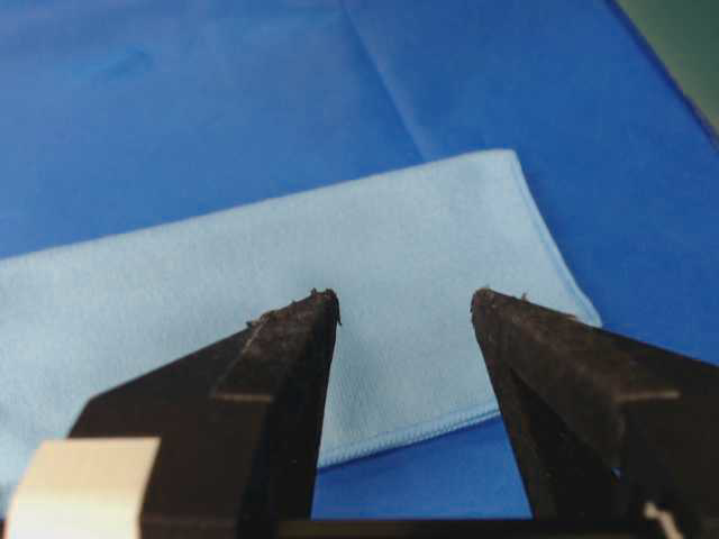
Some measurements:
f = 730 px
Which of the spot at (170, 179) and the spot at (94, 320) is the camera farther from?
the spot at (170, 179)
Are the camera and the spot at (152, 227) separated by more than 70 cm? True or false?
false
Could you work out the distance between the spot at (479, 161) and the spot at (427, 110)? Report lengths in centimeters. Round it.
5 cm
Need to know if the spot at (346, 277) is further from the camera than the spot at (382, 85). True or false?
false
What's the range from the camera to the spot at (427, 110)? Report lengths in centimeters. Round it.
44 cm
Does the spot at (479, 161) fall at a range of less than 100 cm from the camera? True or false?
true
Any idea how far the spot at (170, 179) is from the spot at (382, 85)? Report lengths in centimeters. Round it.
14 cm
